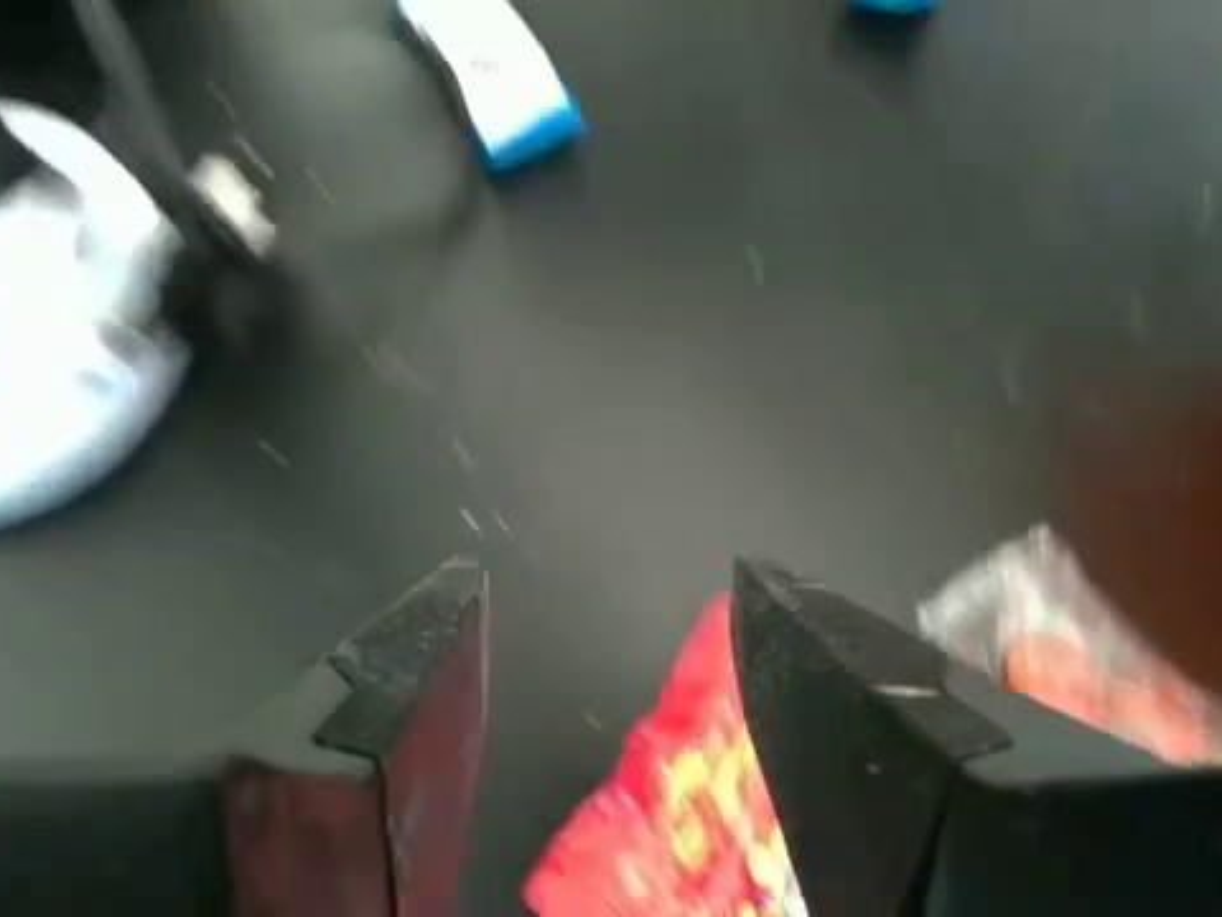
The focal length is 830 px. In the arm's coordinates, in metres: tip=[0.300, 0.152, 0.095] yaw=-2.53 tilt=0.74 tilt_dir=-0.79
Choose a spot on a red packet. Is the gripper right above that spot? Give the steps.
Red packet: at (681, 790)
Spot straight below the gripper: (641, 674)
Offset right in the image ≈ 0.008 m
Offset up in the image ≈ -0.027 m
Image right, in the arm's axes = (cos(yaw), sin(yaw)) = (cos(-2.53), sin(-2.53)) = (-0.819, -0.574)
Image up, in the arm's axes = (-sin(yaw), cos(yaw)) = (0.574, -0.819)
Move = offset right * image right + offset up * image up = 0.008 * (-0.819, -0.574) + (-0.027) * (0.574, -0.819) = (-0.022, 0.018) m
New position = tip + move = (0.300, 0.152) + (-0.022, 0.018) = (0.278, 0.170) m
Distance to move = sqrt((-0.022)^2 + 0.018^2) = 0.028 m
Lined up (within 0.02 m)? 0.028 >= 0.02, so no
